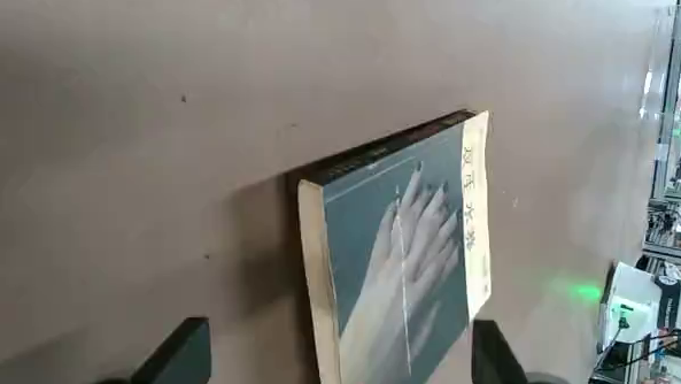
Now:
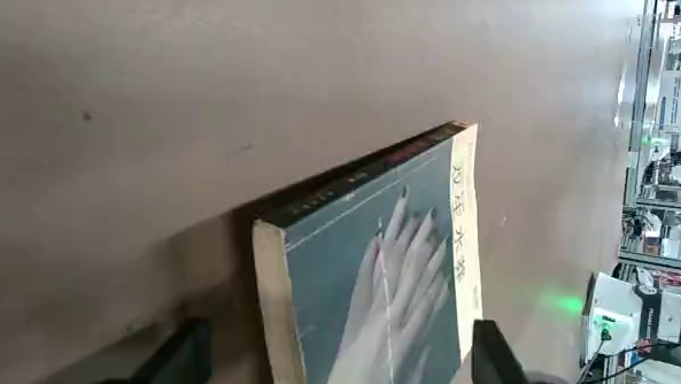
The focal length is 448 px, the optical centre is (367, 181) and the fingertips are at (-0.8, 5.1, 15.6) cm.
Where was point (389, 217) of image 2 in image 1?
[406, 186]
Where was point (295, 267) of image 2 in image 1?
[330, 216]
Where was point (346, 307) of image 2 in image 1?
[368, 255]
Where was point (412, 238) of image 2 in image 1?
[426, 206]
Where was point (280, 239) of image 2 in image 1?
[319, 194]
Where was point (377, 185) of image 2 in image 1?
[396, 158]
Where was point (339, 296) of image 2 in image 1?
[362, 245]
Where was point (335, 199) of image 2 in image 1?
[362, 167]
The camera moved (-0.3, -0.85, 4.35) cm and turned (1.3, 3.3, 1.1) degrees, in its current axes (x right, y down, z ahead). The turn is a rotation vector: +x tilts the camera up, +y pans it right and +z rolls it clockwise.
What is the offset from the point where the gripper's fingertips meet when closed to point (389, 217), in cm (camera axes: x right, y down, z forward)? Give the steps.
Same point in image 1: (406, 186)
Lens distortion: small
With the camera's turn undone = (406, 186) rotated by (-1.3, -3.3, -1.1) degrees = (380, 196)
Parallax in y = 196 − 217 = -21 px
Pixels from centre = 196 − 181 = 15 px
Depth = (focal length × move down − pixels from centre × move ahead) / parallax = (448 × (-0.85) − 15 × 4.35) / (-21) = (-380.8 − 65.25) / (-21) = -446.05 / (-21) = 21.2 cm
Right of the camera = (x − centre x) × depth / focal length = (389 − 367) × 21.2 / 448 = 1.0 cm
Down from the camera = (y − centre y) × depth / focal length = (217 − 181) × 21.2 / 448 = 1.7 cm
From the fingertips = (right, down, depth) − fingertips = (1.0, 1.7, 21.2) − (-0.8, 5.1, 15.6) = (1.8, -3.4, 5.6) cm
Between the fingers? no
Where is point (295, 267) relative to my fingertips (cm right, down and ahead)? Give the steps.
Same point in image 1: (330, 216)
Lens distortion: small
With the camera's turn undone = (330, 216) rotated by (-1.3, -3.3, -1.1) degrees = (305, 227)
Parallax in y = 227 − 267 = -40 px
Pixels from centre = 227 − 181 = 46 px
Depth = (focal length × move down − pixels from centre × move ahead) / parallax = (448 × (-0.85) − 46 × 4.35) / (-40) = (-380.8 − 200.1) / (-40) = -580.9 / (-40) = 14.5 cm
Right of the camera = (x − centre x) × depth / focal length = (295 − 367) × 14.5 / 448 = -2.3 cm
Down from the camera = (y − centre y) × depth / focal length = (267 − 181) × 14.5 / 448 = 2.8 cm
From the fingertips = (right, down, depth) − fingertips = (-2.3, 2.8, 14.5) − (-0.8, 5.1, 15.6) = (-1.5, -2.3, -1.1) cm
Between the fingers? no
